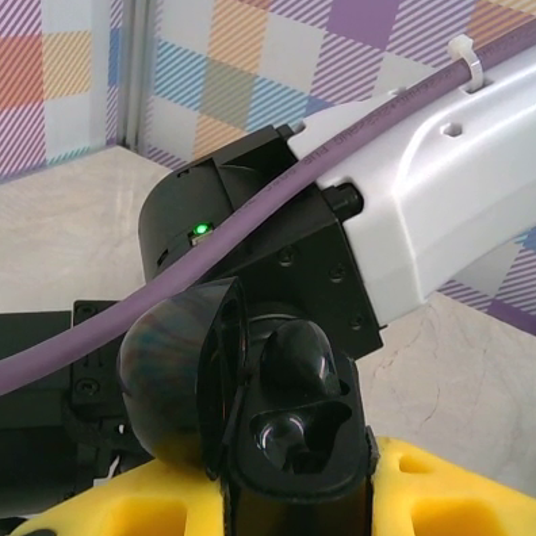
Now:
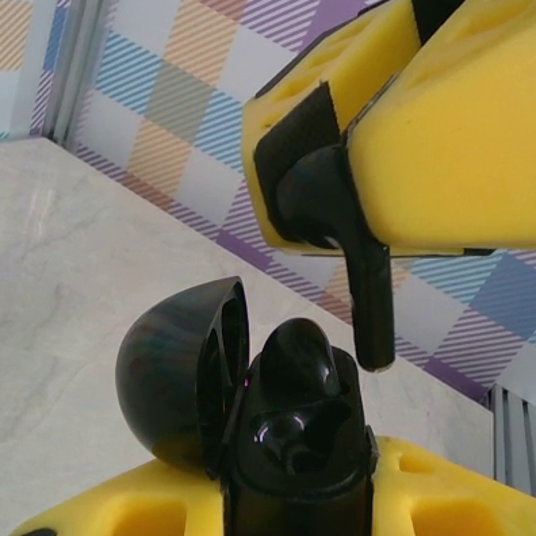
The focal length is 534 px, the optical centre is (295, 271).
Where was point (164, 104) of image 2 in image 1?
[215, 98]
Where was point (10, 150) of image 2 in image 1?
[91, 162]
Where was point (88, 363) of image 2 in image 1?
hidden
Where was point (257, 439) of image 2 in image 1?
on the gripper
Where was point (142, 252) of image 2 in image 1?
hidden
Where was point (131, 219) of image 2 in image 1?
hidden
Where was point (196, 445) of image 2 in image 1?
on the gripper
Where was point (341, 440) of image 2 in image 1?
on the gripper
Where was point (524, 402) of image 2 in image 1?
out of view
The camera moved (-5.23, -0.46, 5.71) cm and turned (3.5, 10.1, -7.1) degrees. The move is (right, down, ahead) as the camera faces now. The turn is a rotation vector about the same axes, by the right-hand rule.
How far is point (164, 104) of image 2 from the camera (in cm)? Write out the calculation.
Same point in image 1: (215, 98)
Lens distortion: small
Without the rotation = (215, 98) rotated by (-3.5, -10.1, 7.1) degrees = (139, 113)
Disparity in x = 139 - 164 = -25 px
Pixels from centre = 139 - 295 = -156 px
Depth = (focal length · move right - pixels from centre · move ahead) / disparity = (534 · (-5.23) - (-156) · 5.71) / (-25) = (-2792.82 - (-890.76)) / (-25) = -1902.06 / (-25) = 76.1 cm
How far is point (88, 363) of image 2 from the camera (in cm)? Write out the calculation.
Same point in image 1: hidden, so can't triangulate
Estimated depth ≈ 43.6 cm
